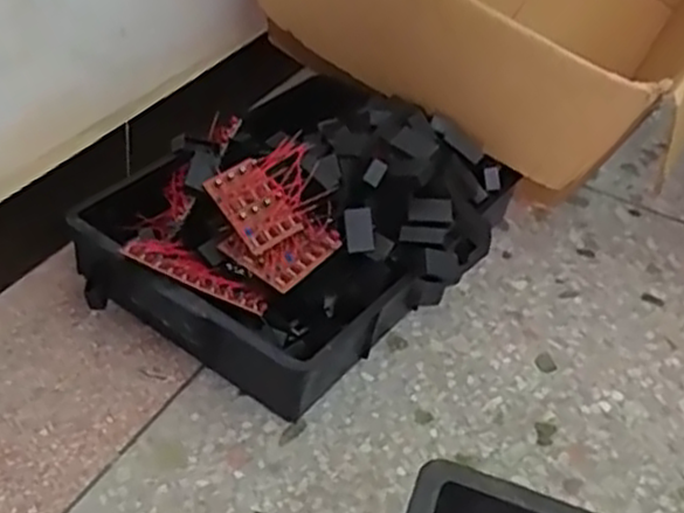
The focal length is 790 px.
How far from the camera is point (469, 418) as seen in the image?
2.804 feet

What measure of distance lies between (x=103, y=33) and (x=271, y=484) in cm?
59.0

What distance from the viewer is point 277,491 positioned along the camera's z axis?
74.6 centimetres

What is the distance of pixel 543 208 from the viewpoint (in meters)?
1.193

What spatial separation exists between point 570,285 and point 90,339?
615mm

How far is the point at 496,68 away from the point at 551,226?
0.310m

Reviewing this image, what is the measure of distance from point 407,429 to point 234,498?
0.667ft

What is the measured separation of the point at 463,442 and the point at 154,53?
62.7 cm

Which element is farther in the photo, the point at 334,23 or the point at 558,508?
the point at 334,23

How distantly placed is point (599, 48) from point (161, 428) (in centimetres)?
90.5

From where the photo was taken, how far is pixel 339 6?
3.351ft

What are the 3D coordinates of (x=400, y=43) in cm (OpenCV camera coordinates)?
(7.1, -26.2, 100.1)

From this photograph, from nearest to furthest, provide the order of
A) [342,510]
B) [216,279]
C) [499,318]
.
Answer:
[342,510] → [216,279] → [499,318]

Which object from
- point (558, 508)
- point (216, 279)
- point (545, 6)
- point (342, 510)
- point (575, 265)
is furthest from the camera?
point (545, 6)

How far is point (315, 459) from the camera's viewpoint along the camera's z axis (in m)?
0.784

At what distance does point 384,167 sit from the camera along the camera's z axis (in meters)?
0.885

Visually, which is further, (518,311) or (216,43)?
(216,43)

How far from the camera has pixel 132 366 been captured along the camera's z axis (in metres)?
0.840

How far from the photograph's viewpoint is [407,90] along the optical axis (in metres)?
1.031

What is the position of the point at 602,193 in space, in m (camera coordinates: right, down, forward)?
(0.396, -0.095, 1.254)

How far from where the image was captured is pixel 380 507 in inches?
29.68

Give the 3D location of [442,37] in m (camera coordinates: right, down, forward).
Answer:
(0.116, -0.255, 0.953)

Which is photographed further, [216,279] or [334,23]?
[334,23]
